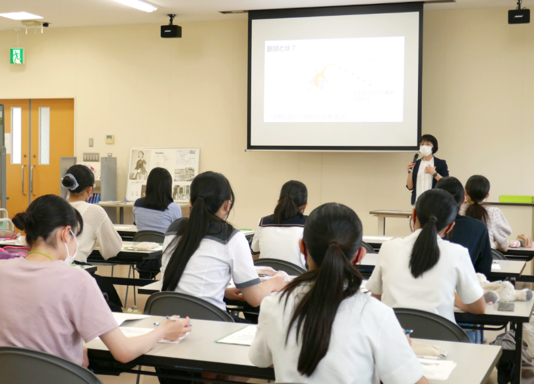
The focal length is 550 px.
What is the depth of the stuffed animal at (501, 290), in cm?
227.9
